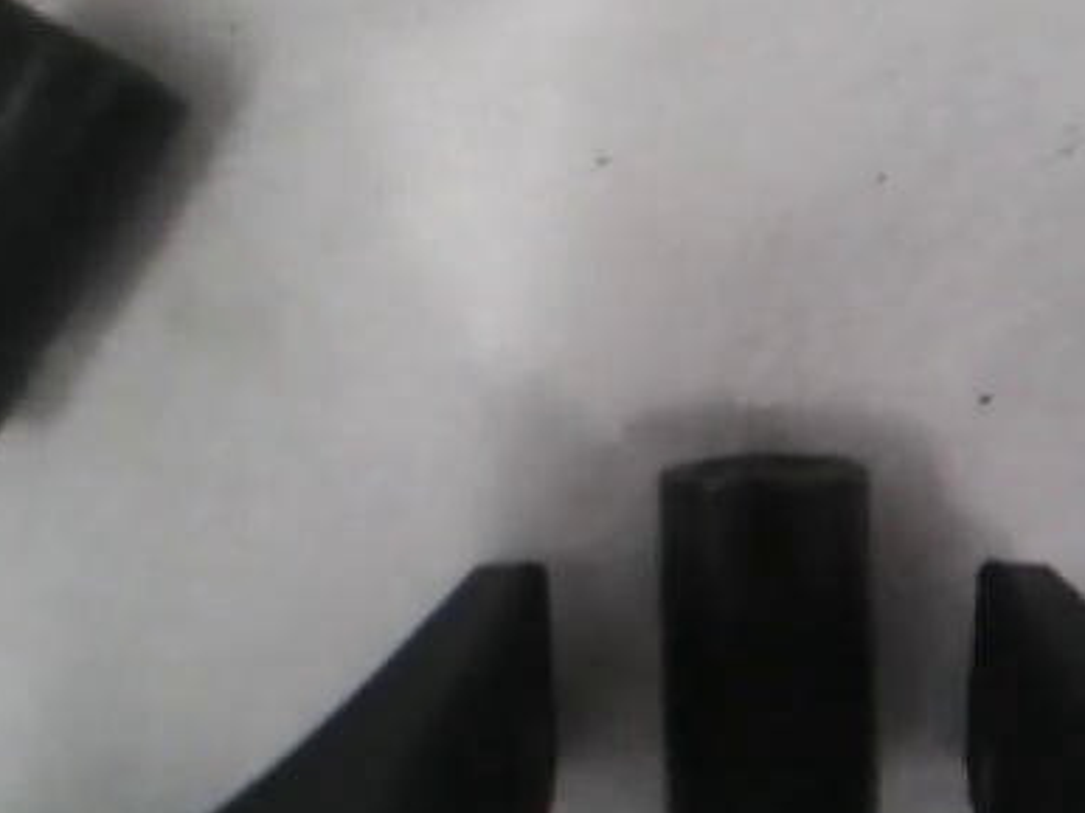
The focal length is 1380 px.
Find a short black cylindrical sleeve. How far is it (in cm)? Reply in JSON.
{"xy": [768, 704], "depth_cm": 10.6}
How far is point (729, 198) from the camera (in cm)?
12.1
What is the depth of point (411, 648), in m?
0.099
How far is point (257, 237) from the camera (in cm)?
11.8
